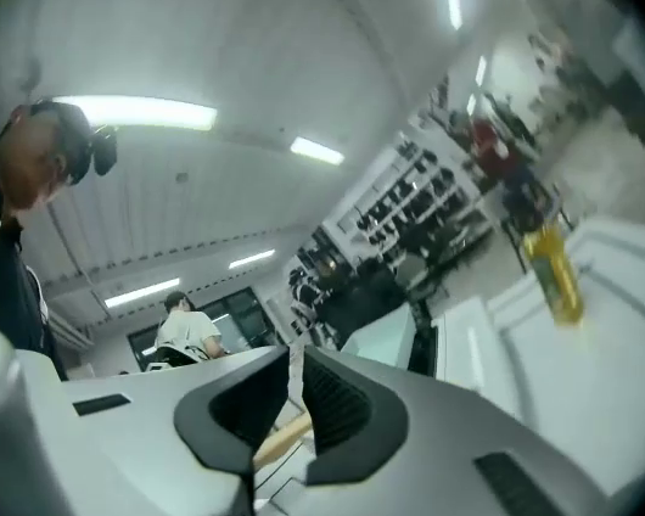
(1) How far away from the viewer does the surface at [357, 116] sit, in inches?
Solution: Approx. 100.5 in.
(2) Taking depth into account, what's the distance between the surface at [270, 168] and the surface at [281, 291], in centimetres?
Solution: Approx. 308.3 cm.
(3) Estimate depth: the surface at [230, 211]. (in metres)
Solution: Approx. 2.640 m.
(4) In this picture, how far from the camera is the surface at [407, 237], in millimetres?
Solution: Approx. 3165 mm.
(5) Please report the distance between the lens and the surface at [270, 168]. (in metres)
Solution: Approx. 2.467 m.
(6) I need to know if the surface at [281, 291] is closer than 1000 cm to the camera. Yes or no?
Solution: Yes.
